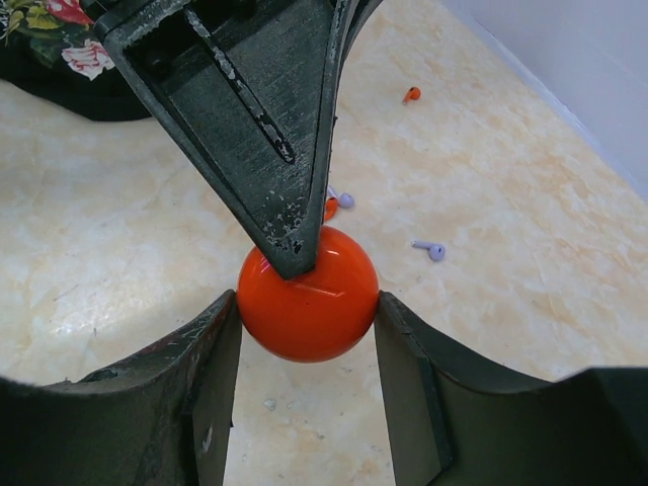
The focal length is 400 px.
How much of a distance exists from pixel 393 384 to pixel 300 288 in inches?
1.66

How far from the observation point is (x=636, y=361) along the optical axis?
0.38 m

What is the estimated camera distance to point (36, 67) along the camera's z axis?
14.66 inches

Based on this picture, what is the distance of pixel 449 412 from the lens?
0.244ft

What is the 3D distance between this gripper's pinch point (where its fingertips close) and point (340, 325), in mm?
20

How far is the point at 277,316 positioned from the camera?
0.13 metres

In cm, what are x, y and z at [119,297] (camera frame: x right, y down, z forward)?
(-16.1, 4.0, 31.2)

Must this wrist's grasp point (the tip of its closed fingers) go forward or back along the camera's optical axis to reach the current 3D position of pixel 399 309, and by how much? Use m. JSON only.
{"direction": "back", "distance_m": 0.024}

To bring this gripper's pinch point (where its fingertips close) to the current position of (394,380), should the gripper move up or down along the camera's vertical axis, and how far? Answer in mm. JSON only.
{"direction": "down", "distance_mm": 21}

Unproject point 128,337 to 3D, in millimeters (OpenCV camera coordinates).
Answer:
(-148, 69, 298)

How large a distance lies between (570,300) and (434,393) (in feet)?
1.29

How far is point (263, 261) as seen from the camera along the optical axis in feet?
0.43

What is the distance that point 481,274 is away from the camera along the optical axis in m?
0.40

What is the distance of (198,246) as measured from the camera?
0.35m

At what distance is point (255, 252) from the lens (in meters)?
0.13

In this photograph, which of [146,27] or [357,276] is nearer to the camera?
[146,27]

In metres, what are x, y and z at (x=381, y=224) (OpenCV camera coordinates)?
(0.058, -0.022, 0.401)

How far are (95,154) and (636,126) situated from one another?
2.101ft

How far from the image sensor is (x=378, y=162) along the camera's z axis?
0.45 m

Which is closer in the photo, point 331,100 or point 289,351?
point 331,100

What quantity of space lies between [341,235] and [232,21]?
0.07 meters

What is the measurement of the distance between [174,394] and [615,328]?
0.45m

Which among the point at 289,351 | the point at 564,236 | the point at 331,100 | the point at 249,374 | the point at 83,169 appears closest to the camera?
the point at 331,100

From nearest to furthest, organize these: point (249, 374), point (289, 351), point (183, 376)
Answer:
point (183, 376) → point (289, 351) → point (249, 374)

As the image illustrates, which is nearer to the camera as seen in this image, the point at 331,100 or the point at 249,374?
the point at 331,100

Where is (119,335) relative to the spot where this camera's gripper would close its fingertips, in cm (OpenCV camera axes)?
(-15.0, 4.7, 14.9)

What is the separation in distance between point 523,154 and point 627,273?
0.18 meters
